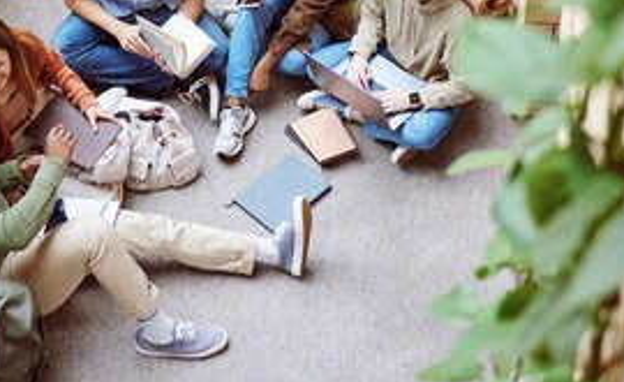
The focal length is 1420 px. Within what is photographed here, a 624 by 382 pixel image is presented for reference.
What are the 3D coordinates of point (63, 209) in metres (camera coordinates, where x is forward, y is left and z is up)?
(4.71, 0.83, -0.06)

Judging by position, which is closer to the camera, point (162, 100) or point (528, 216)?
point (528, 216)

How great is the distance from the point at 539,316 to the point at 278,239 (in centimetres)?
313

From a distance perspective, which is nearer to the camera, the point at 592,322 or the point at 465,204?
the point at 592,322

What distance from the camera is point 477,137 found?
513 centimetres

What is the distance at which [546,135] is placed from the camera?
185 centimetres

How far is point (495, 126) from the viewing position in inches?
203

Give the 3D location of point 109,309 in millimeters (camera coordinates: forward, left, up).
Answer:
(4721, 672, -391)

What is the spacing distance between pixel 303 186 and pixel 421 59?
611 mm

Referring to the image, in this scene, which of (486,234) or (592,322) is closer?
(592,322)

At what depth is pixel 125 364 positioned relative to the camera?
459 cm

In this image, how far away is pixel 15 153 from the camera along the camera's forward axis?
4859mm

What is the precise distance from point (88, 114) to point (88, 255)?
0.62 meters

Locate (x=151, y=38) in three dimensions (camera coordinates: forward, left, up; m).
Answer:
(5.10, 0.58, 0.55)

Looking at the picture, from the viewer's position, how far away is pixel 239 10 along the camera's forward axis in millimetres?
5170

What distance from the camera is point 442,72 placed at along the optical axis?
16.6 feet

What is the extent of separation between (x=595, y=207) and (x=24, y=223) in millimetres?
2982

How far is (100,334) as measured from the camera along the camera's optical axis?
183 inches

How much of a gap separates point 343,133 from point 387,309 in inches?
27.9

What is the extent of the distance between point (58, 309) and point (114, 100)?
2.63 ft

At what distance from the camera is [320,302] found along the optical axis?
470 centimetres
